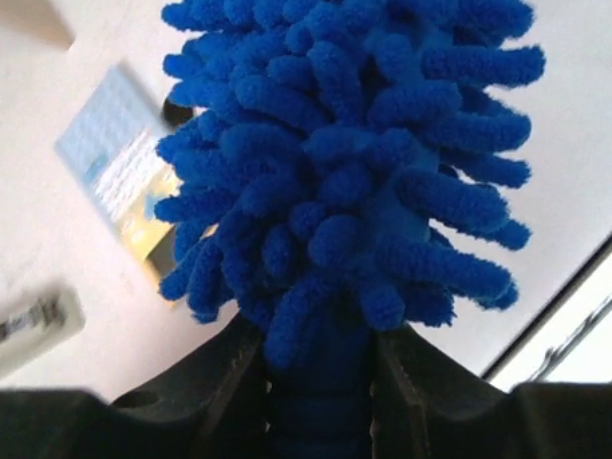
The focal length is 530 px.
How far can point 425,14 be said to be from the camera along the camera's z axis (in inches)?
4.12

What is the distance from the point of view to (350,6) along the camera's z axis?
4.12 inches

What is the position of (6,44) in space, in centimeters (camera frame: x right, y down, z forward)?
(-25.1, -15.5, 44.8)

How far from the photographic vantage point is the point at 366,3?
10.4 centimetres

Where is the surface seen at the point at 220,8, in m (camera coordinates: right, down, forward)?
(-0.021, -0.054, 0.129)

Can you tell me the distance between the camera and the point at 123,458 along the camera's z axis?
41 mm

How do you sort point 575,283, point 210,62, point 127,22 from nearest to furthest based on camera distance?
point 210,62 < point 575,283 < point 127,22

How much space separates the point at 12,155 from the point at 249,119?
39.9 centimetres

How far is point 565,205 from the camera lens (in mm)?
262

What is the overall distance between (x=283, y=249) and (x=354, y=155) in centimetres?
2.4

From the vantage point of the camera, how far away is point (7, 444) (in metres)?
0.032

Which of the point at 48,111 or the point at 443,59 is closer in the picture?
the point at 443,59

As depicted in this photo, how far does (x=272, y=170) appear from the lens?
11.1cm

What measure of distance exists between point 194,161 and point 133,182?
0.849ft

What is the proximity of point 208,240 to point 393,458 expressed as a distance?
0.063 meters

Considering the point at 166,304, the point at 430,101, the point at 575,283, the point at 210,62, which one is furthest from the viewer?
the point at 166,304

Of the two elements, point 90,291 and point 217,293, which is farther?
point 90,291

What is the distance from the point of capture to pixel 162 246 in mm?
353

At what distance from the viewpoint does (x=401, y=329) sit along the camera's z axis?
0.360ft

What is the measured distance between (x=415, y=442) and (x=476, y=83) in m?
0.075

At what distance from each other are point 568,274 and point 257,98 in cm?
21.5

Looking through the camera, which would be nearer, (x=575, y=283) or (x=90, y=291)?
(x=575, y=283)

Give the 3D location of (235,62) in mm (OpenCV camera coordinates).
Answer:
(-16, -39, 123)
